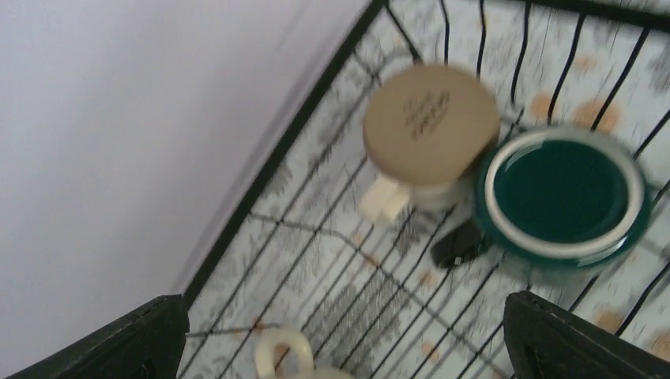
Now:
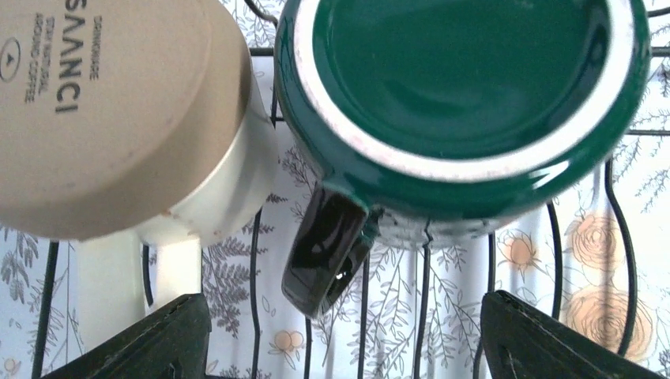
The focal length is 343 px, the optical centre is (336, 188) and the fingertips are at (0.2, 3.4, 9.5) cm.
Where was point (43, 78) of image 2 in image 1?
[415, 121]
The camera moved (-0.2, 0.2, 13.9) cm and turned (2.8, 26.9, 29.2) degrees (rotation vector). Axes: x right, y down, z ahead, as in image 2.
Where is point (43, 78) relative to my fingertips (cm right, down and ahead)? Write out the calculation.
Same point in image 1: (415, 121)
Lens distortion: small
Corrected for the turn = (415, 121) rotated by (-2.8, -26.9, -29.2) degrees = (218, 147)
Parallax in x = 218 - 43 = 175 px
Pixels from centre = 218 - 336 = -118 px
Depth = (focal length × move right - pixels from centre × move ahead) / parallax = (343 × (-0.2) - (-118) × 13.9) / 175 = (-68.6 - (-1640.2)) / 175 = 1571.6 / 175 = 9.0 cm
Right of the camera = (x - centre x) × depth / focal length = (43 - 336) × 9.0 / 343 = -7.7 cm
Down from the camera = (y - centre y) × depth / focal length = (78 - 188) × 9.0 / 343 = -2.9 cm
From the fingertips = (right, down, depth) - fingertips = (-7.7, -2.9, 9.0) - (0.2, 3.4, 9.5) = (-7.9, -6.3, -0.5) cm
Is that point where the fingertips would close? no
